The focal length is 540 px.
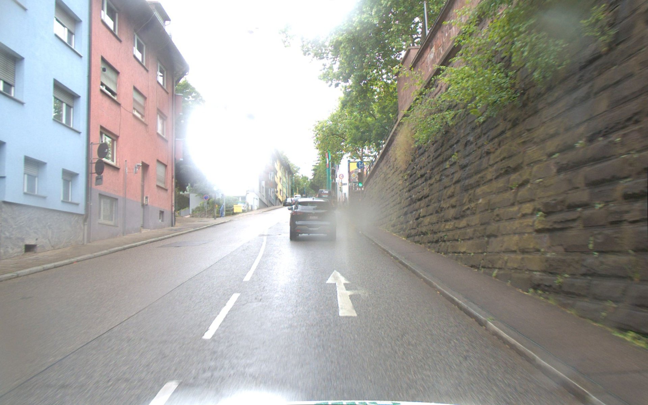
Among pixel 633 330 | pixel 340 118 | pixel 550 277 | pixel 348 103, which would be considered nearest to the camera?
pixel 633 330

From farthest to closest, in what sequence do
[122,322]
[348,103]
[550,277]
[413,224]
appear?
1. [348,103]
2. [413,224]
3. [550,277]
4. [122,322]

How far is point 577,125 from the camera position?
7786 millimetres

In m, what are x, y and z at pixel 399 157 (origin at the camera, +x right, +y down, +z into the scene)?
(2.94, -1.65, 22.79)

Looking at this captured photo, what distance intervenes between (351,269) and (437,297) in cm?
414

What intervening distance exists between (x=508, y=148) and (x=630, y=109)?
13.2ft

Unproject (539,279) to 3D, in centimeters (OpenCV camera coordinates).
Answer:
(314, 114, 812)

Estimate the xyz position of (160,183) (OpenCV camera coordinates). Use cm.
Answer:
(-950, -85, 3060)

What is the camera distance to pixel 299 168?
2038 cm

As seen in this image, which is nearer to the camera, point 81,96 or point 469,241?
point 469,241

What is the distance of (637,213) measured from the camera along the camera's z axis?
593cm

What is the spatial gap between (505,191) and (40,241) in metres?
14.0

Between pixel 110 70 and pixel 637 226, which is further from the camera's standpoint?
pixel 110 70

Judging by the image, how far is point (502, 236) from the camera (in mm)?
10139

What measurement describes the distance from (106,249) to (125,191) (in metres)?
7.16

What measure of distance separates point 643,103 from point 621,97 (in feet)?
1.80

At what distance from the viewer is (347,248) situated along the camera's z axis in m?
17.9

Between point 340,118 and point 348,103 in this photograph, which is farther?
point 340,118

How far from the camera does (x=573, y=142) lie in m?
7.70

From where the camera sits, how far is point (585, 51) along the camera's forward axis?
7919 millimetres

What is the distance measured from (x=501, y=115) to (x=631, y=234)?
18.1 ft

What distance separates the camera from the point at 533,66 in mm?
8433

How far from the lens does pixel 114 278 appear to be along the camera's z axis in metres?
11.4
